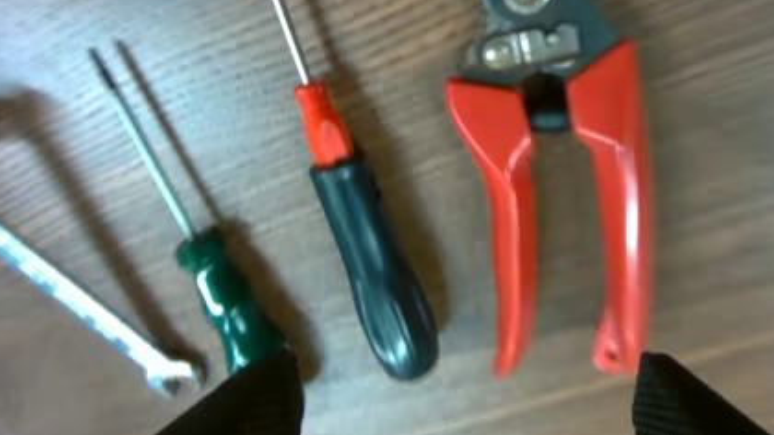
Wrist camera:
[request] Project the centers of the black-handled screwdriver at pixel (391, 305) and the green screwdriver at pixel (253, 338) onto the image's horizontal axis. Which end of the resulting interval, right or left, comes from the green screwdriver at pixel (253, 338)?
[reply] left
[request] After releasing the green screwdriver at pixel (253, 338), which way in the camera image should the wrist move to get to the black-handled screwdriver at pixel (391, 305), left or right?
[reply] right
